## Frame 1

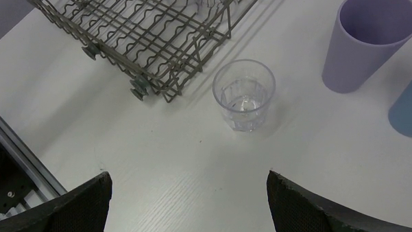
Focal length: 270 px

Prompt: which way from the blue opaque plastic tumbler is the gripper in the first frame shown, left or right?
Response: Left.

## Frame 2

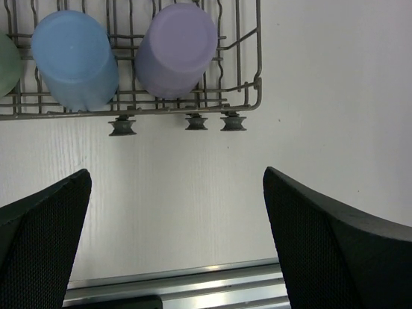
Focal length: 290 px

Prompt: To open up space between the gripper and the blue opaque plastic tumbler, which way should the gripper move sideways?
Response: Right.

